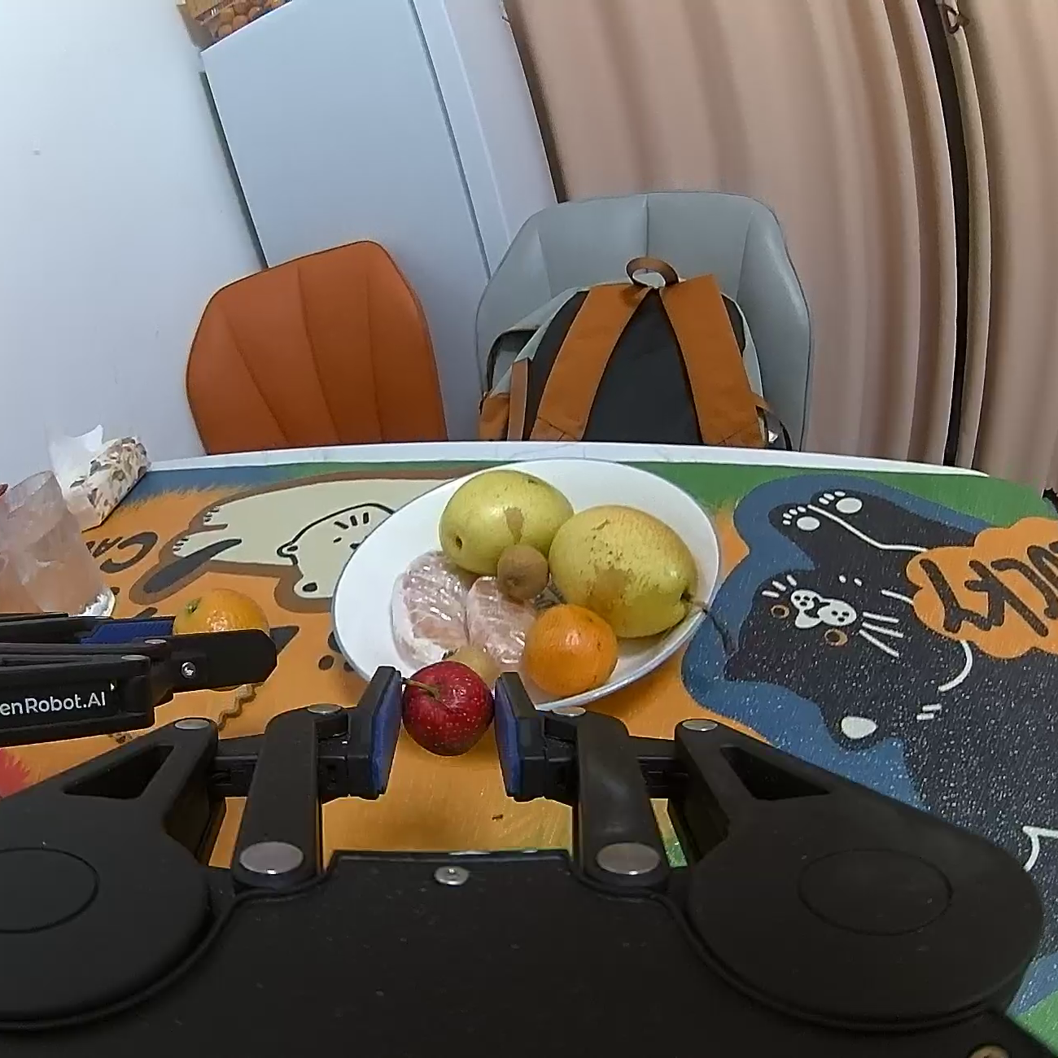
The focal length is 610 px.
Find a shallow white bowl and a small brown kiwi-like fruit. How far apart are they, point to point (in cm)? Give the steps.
Shallow white bowl: at (679, 505), depth ≈ 32.6 cm
Small brown kiwi-like fruit: at (522, 570), depth ≈ 30.7 cm
Difference in the image plane ≈ 9.9 cm
Depth difference = 32.6 − 30.7 = 1.9 cm
Total distance = √(difference in the image plane² + depth difference²) = √(9.9² + 1.9²) = 10.1 cm
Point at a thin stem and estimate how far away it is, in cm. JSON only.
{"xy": [431, 691], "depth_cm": 13.6}
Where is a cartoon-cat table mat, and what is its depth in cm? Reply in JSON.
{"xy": [882, 652], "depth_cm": 24.6}
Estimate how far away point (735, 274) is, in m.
0.654
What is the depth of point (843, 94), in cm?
84.5
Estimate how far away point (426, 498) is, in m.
0.397
